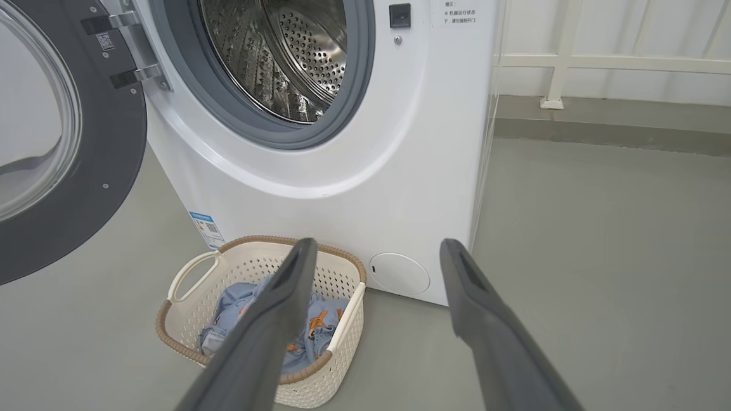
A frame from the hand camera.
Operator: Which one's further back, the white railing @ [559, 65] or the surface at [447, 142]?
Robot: The white railing @ [559, 65] is farther.
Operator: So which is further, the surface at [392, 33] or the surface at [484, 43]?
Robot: The farther one is the surface at [392, 33].
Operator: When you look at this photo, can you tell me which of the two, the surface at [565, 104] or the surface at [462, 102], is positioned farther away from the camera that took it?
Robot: The surface at [565, 104], by depth.
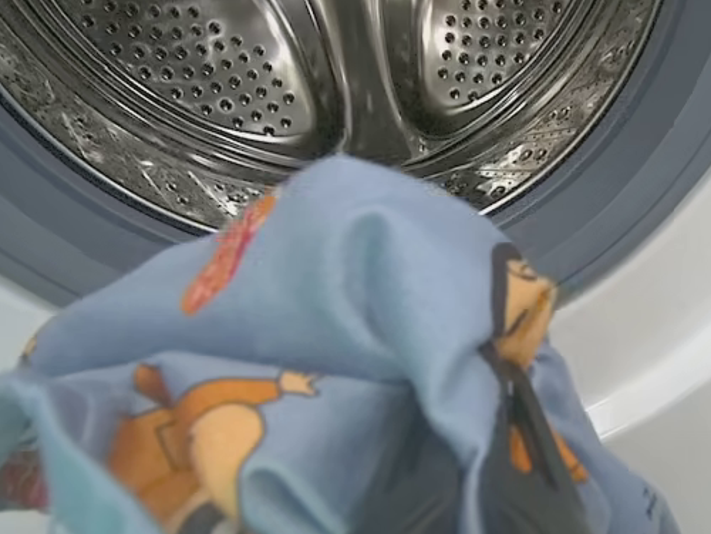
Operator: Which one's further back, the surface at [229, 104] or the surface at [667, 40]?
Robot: The surface at [229, 104] is farther.
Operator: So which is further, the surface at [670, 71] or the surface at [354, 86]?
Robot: The farther one is the surface at [354, 86].
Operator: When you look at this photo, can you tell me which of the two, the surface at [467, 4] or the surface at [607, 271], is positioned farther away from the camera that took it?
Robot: The surface at [467, 4], by depth.
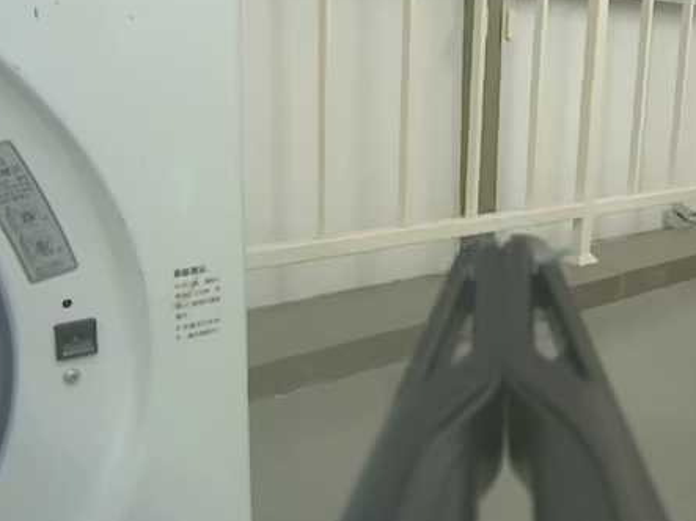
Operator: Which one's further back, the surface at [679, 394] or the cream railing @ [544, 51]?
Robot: The cream railing @ [544, 51] is farther.
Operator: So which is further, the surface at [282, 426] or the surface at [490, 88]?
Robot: The farther one is the surface at [490, 88].
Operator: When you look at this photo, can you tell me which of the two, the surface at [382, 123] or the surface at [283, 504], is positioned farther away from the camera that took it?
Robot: The surface at [382, 123], by depth.
